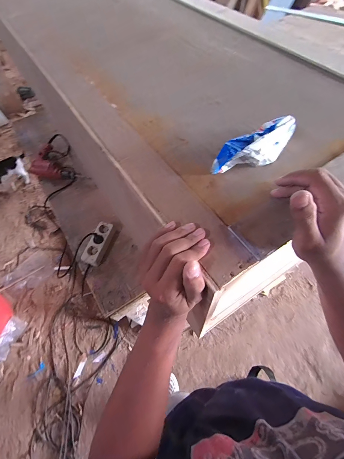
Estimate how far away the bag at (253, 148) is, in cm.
36.5
